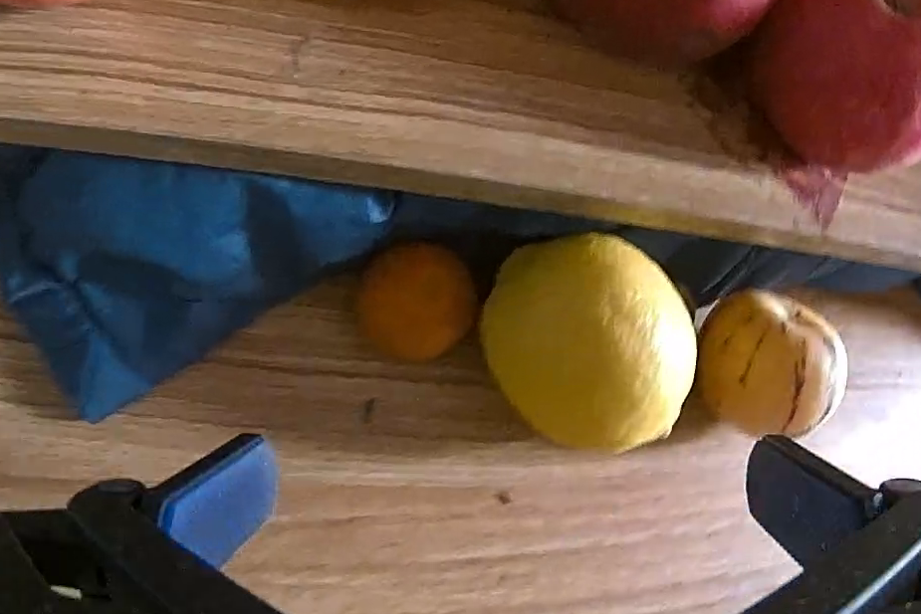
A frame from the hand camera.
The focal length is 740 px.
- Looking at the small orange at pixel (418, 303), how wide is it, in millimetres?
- 34 mm
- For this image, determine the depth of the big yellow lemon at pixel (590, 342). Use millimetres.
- 181 mm
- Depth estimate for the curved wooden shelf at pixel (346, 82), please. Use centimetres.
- 15.6 cm
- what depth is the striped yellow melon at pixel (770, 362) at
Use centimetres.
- 21.0 cm
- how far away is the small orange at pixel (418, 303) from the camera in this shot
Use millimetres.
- 194 mm
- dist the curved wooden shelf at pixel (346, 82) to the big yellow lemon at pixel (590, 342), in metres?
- 0.085 m
